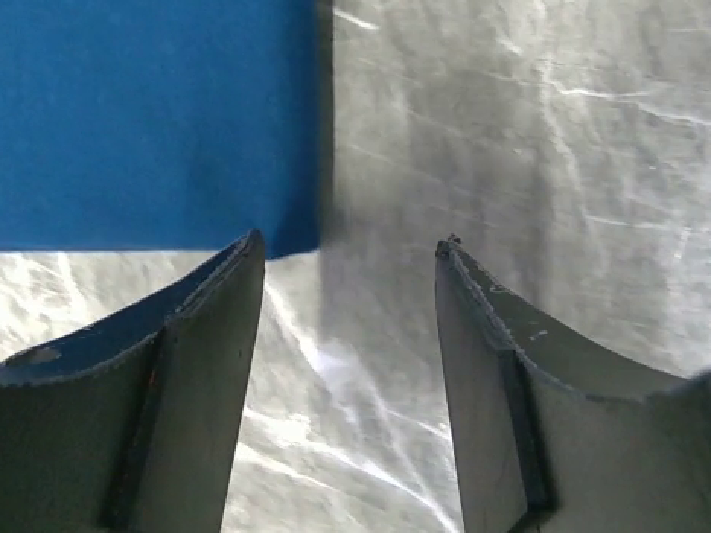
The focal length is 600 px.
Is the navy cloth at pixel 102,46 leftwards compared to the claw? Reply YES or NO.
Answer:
YES
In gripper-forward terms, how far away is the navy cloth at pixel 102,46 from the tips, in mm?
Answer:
about 79 mm
